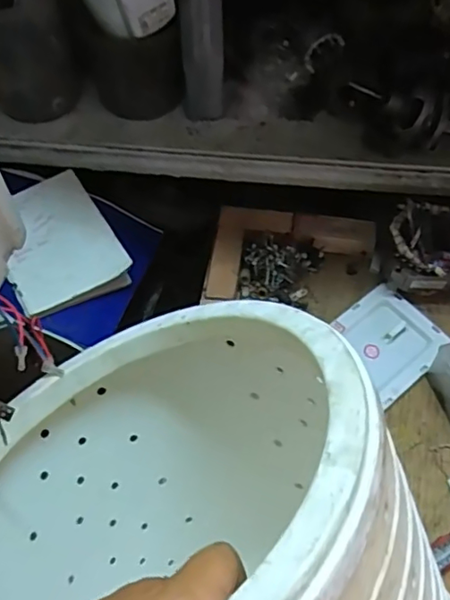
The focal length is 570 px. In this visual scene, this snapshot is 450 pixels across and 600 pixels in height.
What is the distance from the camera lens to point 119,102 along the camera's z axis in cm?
87.6

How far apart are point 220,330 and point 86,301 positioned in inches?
15.40

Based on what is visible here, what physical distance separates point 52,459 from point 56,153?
53.2 cm

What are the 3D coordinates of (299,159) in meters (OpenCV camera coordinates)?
(0.104, -0.197, 0.793)

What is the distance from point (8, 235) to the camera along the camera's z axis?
48.0cm

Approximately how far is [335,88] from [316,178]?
13.5cm

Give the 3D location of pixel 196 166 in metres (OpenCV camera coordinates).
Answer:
(-0.042, -0.196, 0.834)

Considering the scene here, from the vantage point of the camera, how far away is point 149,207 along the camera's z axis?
3.150 feet

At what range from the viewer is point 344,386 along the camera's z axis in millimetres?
294

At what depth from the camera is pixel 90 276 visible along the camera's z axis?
780 millimetres

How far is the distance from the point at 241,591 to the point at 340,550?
43 millimetres

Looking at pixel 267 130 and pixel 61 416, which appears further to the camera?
pixel 267 130

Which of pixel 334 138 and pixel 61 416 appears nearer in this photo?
pixel 61 416

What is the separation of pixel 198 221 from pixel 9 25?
15.19 inches

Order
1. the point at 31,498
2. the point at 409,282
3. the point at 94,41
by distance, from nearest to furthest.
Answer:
the point at 31,498 → the point at 409,282 → the point at 94,41

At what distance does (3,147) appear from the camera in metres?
0.82

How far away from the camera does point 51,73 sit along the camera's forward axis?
2.661 ft

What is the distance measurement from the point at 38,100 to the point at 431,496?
751mm

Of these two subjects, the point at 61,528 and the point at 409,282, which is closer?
the point at 61,528

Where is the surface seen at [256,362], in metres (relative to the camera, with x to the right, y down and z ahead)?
(0.025, 0.051, 0.459)

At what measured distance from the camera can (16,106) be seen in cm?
82.7

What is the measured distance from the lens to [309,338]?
0.34m

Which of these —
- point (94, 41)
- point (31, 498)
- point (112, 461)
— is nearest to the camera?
point (31, 498)
